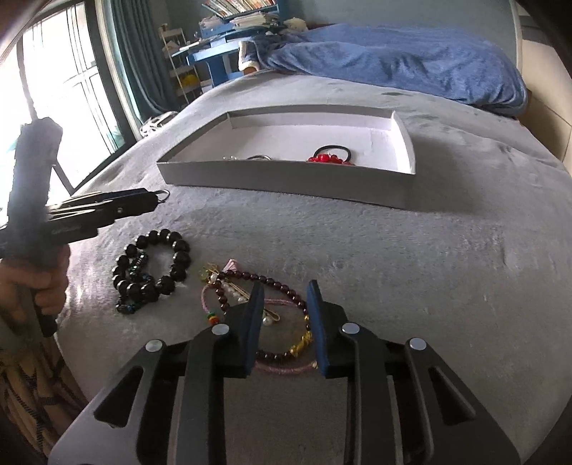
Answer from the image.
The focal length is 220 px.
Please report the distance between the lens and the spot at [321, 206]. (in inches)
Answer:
7.5 in
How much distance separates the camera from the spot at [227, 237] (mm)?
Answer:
181 mm
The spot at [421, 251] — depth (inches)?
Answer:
5.6 in
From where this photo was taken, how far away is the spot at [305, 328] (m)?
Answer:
0.120 m
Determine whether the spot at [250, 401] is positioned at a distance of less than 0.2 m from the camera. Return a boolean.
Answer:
True
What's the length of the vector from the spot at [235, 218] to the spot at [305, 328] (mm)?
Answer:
118 mm
